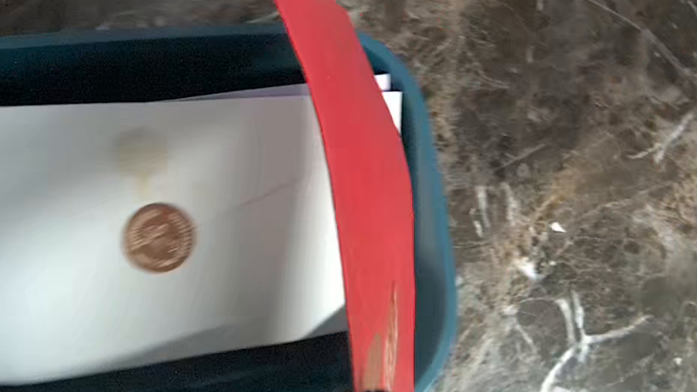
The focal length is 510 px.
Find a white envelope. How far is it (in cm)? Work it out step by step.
Position in the image: (11, 190)
Edges: (99, 105), (111, 369)
Size in the image = √((111 - 99)² + (369 - 105)²) = 264 px
Physical size ≈ 10.8 cm
Distance from the camera = focal length · physical size / size in the image = 510 · 10.8 / 264 = 20.9 cm
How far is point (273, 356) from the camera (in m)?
0.251
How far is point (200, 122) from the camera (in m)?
0.219
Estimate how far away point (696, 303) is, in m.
0.302
